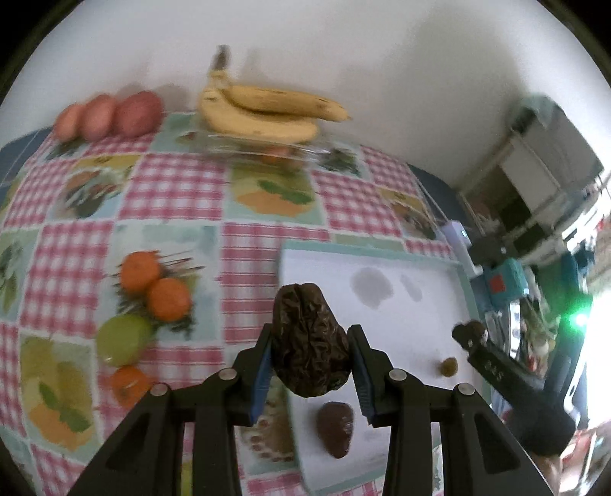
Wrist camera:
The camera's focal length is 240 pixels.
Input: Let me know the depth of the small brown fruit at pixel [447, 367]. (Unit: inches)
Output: 9.2
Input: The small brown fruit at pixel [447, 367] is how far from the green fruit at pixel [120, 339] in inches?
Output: 13.1
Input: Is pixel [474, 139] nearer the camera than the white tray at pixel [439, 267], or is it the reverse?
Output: white tray at pixel [439, 267]
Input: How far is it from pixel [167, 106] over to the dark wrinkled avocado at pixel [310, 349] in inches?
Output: 17.5
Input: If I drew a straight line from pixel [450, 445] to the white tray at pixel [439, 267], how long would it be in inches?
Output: 12.2
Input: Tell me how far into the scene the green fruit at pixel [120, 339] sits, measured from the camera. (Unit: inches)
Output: 4.8
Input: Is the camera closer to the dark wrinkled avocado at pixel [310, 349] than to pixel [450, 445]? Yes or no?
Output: No.
